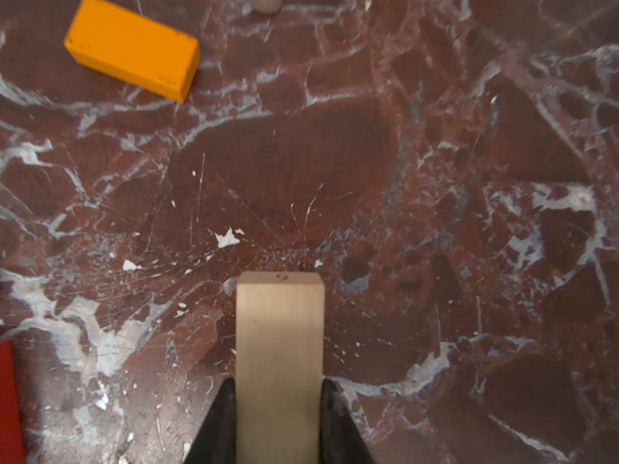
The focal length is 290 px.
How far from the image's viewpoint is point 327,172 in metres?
0.17

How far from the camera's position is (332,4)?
0.18 meters

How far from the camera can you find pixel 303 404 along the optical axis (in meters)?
0.08

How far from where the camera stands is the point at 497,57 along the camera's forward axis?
0.21 metres

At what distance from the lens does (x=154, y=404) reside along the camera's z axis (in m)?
0.14

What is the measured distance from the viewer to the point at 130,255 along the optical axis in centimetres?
13.8

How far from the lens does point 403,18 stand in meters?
0.20

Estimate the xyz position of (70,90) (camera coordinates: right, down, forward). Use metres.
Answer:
(-0.124, -0.069, 0.136)

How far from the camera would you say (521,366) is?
7.72 inches

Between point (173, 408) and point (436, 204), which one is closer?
point (173, 408)

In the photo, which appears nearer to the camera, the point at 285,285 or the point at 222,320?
the point at 285,285

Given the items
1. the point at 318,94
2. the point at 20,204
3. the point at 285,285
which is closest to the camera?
the point at 285,285

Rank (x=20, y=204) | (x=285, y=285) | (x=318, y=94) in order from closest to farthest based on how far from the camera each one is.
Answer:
(x=285, y=285), (x=20, y=204), (x=318, y=94)

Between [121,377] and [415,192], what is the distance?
0.613 ft

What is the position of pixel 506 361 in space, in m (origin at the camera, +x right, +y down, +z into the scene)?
(0.117, 0.073, 0.193)

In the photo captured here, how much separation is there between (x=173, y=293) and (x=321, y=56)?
0.15m

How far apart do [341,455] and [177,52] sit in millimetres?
168

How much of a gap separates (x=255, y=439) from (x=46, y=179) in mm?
148

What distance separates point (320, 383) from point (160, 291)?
0.10 metres

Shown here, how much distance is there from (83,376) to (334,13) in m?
0.23

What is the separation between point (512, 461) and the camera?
0.19 m

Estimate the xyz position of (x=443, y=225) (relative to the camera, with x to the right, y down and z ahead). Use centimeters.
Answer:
(8.1, -0.4, 19.0)
